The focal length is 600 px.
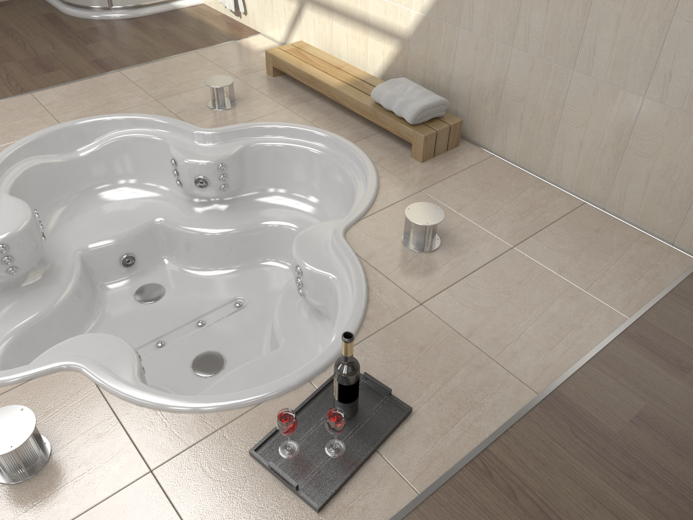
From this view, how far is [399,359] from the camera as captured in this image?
1.88 meters

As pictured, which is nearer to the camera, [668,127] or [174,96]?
[668,127]

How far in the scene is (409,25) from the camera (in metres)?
2.96

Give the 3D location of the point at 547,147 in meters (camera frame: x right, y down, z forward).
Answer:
(0.88, -0.49, 2.62)

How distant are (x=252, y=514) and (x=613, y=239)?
171 centimetres

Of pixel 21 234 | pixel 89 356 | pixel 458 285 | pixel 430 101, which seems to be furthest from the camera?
pixel 430 101

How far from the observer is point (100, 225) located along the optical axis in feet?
9.91

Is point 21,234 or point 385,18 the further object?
point 385,18

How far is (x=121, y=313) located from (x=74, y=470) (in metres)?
1.41

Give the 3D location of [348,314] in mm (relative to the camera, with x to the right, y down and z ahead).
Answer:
(6, 190, 2091)

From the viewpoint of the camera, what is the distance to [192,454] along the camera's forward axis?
63.3 inches

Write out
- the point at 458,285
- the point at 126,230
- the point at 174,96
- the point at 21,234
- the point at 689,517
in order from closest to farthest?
the point at 689,517, the point at 458,285, the point at 21,234, the point at 126,230, the point at 174,96

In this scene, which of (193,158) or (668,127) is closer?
(668,127)

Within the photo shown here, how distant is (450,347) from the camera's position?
1920 millimetres

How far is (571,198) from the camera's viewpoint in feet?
8.48

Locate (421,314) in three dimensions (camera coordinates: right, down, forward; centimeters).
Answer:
(25, 18, 203)

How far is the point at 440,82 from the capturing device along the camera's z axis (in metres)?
2.95

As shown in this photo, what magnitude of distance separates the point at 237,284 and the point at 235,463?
5.10ft

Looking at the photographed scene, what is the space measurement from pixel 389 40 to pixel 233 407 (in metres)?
2.16

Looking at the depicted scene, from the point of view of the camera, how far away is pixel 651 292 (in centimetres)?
214

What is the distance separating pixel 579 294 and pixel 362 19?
1.92 m

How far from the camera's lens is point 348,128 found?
3.02 metres

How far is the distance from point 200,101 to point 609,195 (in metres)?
2.10
